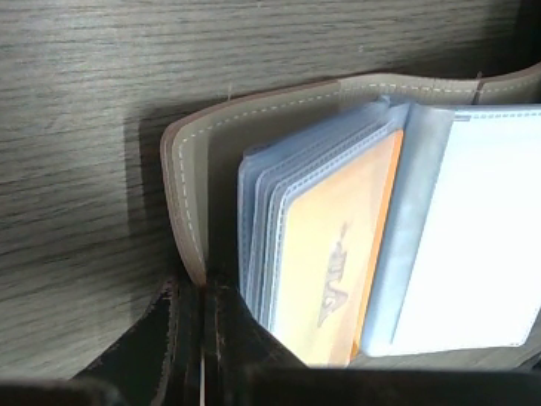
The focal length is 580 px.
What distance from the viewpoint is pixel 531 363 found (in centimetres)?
38.4

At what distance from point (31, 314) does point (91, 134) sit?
4.4 cm

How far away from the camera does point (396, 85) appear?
165 mm

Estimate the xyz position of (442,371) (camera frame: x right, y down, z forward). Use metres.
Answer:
(0.010, 0.010, 0.036)

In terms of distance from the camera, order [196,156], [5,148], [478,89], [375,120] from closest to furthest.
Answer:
[5,148] → [196,156] → [375,120] → [478,89]

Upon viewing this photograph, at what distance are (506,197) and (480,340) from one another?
60 millimetres

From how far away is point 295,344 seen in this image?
0.154m

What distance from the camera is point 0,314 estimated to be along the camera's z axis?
121 millimetres

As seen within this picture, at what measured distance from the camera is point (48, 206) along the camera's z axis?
0.386 ft

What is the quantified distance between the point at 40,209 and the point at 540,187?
5.60 inches

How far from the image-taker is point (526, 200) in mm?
182

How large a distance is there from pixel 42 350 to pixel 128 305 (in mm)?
23

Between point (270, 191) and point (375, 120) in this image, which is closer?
point (270, 191)

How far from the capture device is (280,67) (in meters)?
0.143

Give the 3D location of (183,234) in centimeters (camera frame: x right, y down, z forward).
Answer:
(-2.1, 0.7, 13.5)

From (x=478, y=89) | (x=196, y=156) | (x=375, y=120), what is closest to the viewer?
(x=196, y=156)

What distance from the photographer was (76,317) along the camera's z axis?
13.5 cm

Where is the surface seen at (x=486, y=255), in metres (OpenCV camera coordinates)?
(0.067, 0.017, 0.189)

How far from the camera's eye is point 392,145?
15.7 centimetres

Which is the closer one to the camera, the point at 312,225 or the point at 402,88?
the point at 312,225

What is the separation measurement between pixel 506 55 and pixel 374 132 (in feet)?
0.282

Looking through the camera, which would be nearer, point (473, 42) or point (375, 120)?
point (375, 120)

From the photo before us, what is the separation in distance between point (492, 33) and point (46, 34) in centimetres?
14.6
